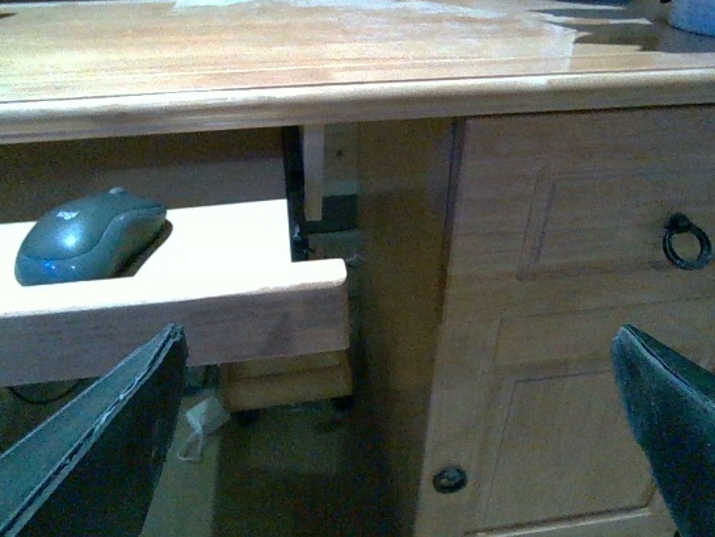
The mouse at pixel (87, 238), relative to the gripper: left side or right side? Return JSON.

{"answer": "left"}

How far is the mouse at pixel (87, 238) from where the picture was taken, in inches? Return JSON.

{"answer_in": 10.4}

